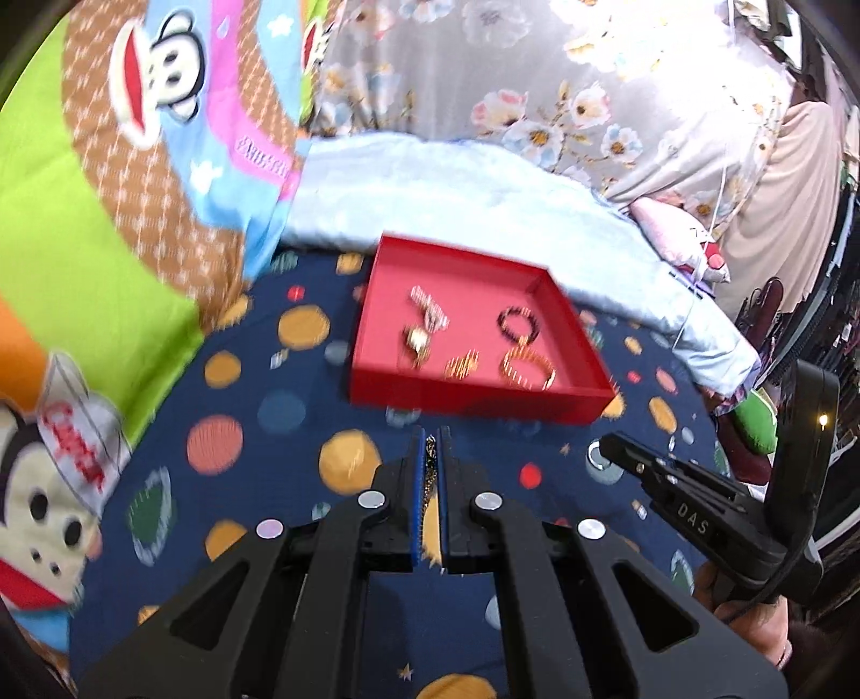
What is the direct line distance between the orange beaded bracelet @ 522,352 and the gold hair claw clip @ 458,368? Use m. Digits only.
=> 0.085
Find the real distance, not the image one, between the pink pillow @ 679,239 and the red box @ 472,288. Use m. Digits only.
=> 0.932
